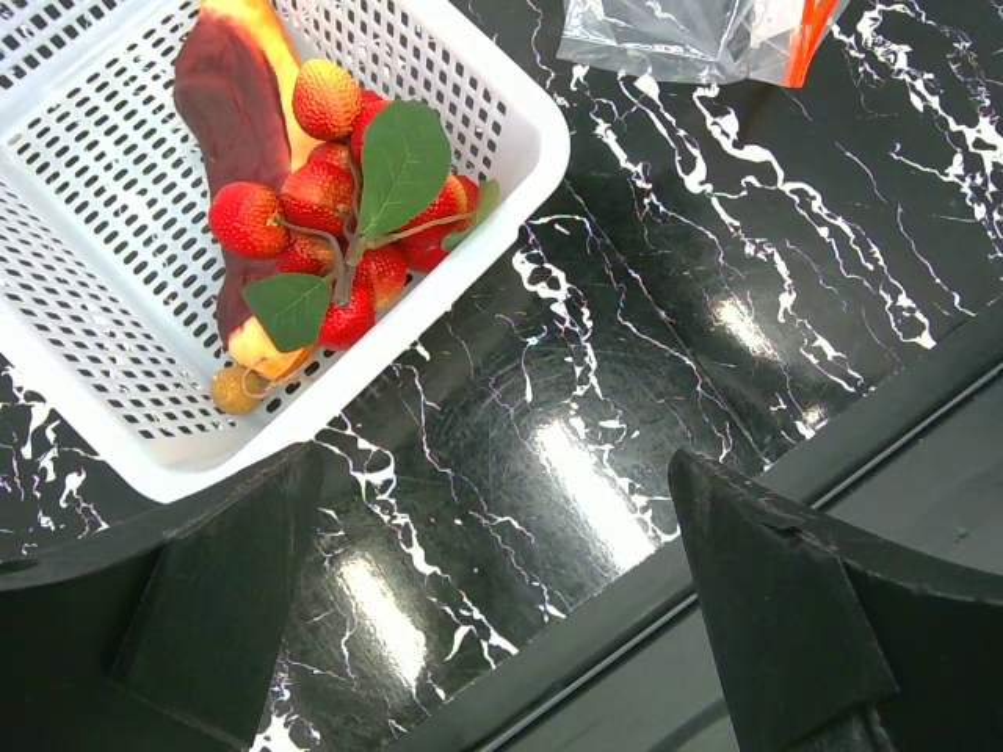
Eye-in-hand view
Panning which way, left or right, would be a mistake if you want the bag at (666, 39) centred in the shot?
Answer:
Left.
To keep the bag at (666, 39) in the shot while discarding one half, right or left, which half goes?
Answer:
Left.
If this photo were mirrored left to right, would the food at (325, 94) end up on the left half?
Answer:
No.
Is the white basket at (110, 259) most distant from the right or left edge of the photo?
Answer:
Right.
